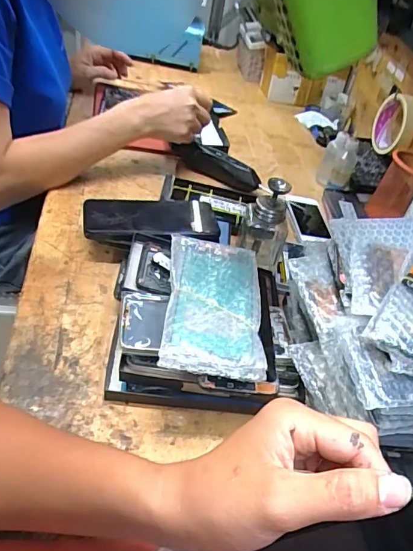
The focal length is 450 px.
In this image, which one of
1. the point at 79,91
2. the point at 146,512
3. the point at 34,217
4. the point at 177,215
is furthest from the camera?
the point at 79,91

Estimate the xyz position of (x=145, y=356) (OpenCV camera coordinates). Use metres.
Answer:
(-0.056, 0.076, 0.405)

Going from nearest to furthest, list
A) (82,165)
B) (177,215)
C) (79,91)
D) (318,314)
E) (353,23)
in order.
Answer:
1. (353,23)
2. (318,314)
3. (177,215)
4. (82,165)
5. (79,91)

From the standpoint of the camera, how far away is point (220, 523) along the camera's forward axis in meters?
0.20

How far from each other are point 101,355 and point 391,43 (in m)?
0.75

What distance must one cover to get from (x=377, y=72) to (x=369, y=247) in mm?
652

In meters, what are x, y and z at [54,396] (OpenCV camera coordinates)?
(-0.137, 0.111, 0.394)

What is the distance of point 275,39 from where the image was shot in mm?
980

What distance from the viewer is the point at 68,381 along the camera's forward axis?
409 mm

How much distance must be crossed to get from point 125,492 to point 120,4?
1176 millimetres

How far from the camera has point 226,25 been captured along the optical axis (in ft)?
4.97

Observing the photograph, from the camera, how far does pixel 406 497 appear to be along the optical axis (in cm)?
19.3

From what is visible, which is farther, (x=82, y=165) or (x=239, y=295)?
(x=82, y=165)

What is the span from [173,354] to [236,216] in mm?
345

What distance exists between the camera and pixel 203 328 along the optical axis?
380 millimetres

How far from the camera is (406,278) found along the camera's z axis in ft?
1.15

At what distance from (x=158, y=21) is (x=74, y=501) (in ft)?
3.77

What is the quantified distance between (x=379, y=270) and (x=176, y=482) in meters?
0.24

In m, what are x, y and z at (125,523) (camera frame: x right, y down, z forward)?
(-0.045, 0.138, 0.231)

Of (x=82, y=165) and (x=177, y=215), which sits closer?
(x=177, y=215)

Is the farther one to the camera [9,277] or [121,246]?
[9,277]

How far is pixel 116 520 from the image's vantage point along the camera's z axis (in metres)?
0.23

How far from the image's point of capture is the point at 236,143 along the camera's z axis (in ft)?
2.84
